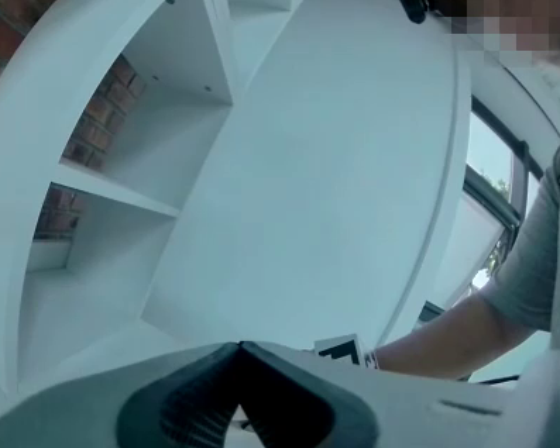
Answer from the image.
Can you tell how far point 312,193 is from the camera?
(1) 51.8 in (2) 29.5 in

(2)

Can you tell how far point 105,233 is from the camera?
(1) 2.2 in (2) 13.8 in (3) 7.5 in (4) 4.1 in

(2)

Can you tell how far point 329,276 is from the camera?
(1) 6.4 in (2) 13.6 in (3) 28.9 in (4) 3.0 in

(3)

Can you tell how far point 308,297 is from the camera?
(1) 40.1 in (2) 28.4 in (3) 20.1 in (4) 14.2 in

(2)

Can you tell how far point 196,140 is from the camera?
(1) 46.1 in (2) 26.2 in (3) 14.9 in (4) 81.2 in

(3)

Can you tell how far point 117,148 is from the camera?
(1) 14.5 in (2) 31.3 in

(1)

